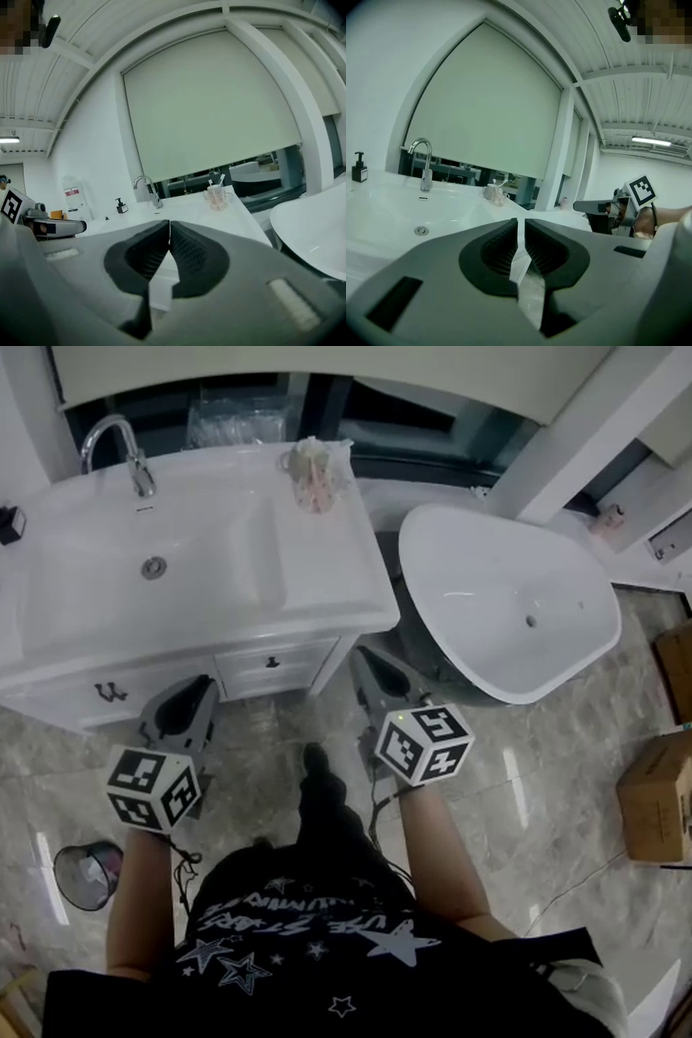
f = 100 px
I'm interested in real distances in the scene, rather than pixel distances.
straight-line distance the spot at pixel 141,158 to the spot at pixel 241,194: 136.2 centimetres
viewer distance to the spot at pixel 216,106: 75.9 centimetres
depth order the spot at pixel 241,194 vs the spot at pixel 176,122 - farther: The spot at pixel 241,194
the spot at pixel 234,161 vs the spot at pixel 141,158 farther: The spot at pixel 141,158
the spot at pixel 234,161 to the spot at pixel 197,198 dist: 43.3 centimetres
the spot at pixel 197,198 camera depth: 67.6 centimetres
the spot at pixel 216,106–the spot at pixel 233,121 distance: 20.2 centimetres
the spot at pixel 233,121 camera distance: 72.9 centimetres
